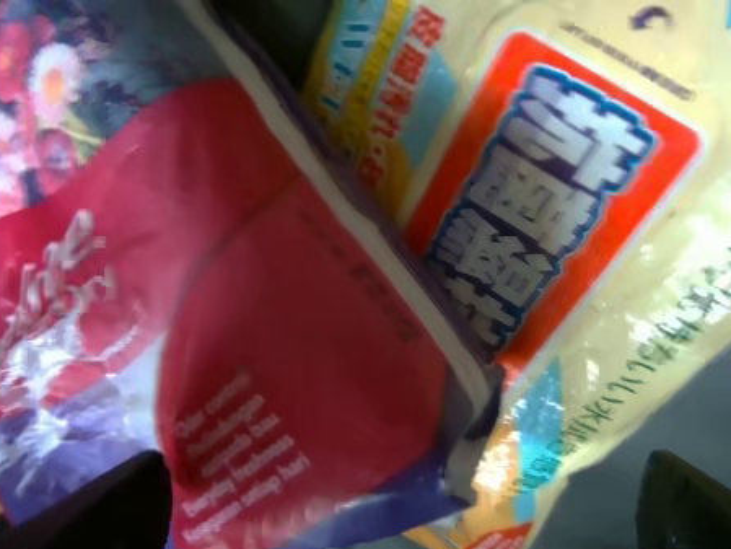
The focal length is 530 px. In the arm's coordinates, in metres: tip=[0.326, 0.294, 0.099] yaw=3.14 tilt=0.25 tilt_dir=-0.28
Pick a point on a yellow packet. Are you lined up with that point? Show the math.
Yellow packet: pixel (653, 212)
Spot straight below the gripper: (390, 482)
Offset right in the picture ≈ 0.044 m
Offset up in the picture ≈ 0.042 m
Picture right, in the arm's axes = (cos(yaw), sin(yaw)) = (cos(3.14), sin(3.14)) = (-1.000, 0.002)
Picture up, in the arm's axes = (-sin(yaw), cos(yaw)) = (-0.002, -1.000)
Move = offset right × picture right + offset up × picture up = 0.044 × (-1.000, 0.002) + 0.042 × (-0.002, -1.000) = (-0.044, -0.042) m
Target = tip + move = (0.326, 0.294) + (-0.044, -0.042) = (0.282, 0.252) m
Length of the move = √((-0.044)² + (-0.042)²) = 0.061 m
Lined up (within 0.02 m)? 0.061 ≥ 0.02, so no
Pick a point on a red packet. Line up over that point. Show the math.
Red packet: pixel (197, 359)
Spot straight below the gripper: (390, 482)
Offset right in the picture ≈ -0.034 m
Offset up in the picture ≈ 0.022 m
Picture right, in the arm's axes = (cos(yaw), sin(yaw)) = (cos(3.14), sin(3.14)) = (-1.000, 0.002)
Picture up, in the arm's axes = (-sin(yaw), cos(yaw)) = (-0.002, -1.000)
Move = offset right × picture right + offset up × picture up = -0.034 × (-1.000, 0.002) + 0.022 × (-0.002, -1.000) = (0.034, -0.022) m
Target = tip + move = (0.326, 0.294) + (0.034, -0.022) = (0.360, 0.272) m
Length of the move = √(0.034² + (-0.022)²) = 0.040 m
Already lined up (within 0.02 m)? 0.040 ≥ 0.02, so no
